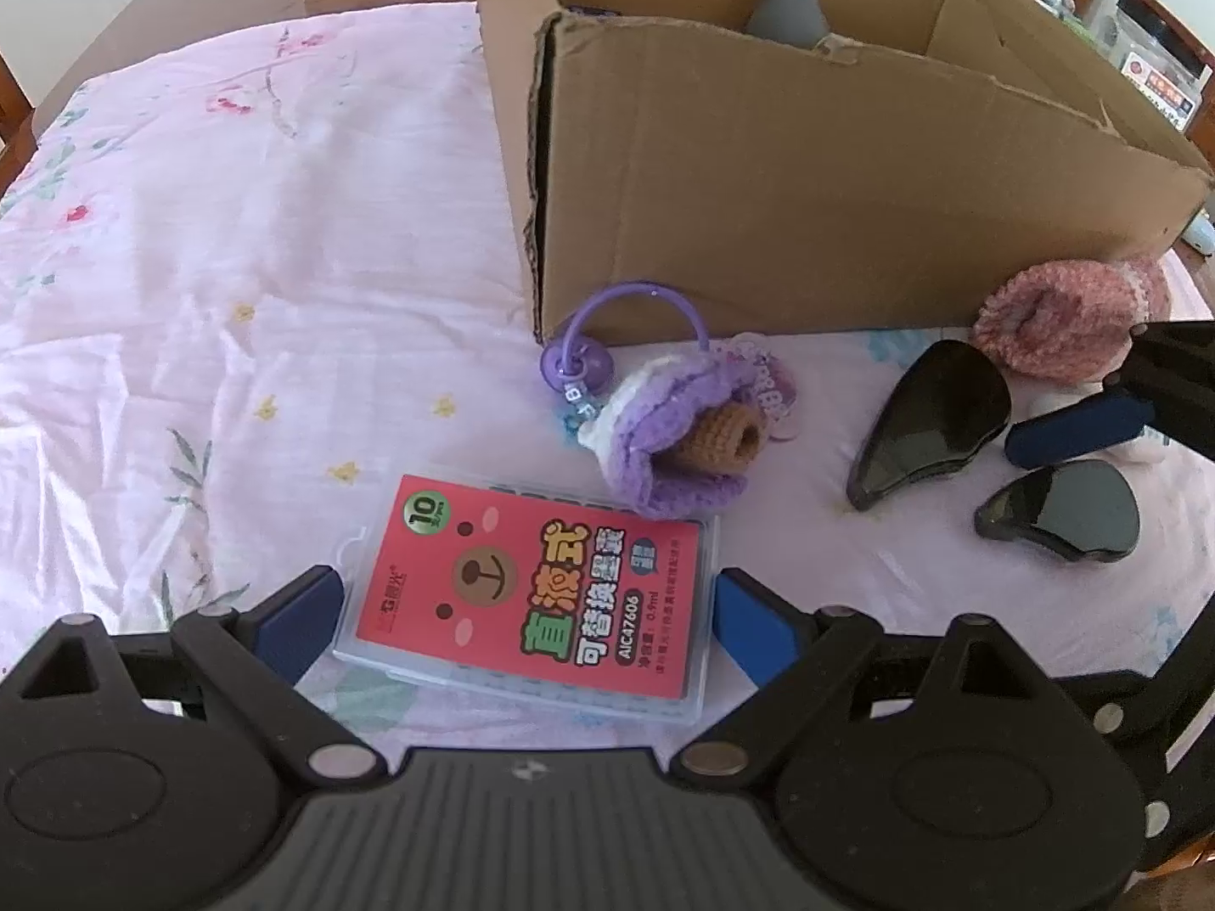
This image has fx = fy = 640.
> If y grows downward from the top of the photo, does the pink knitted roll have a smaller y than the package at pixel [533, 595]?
yes
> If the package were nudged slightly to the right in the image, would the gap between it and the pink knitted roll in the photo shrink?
yes
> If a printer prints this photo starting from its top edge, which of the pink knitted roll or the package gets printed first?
the pink knitted roll
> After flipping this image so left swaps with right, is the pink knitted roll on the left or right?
left
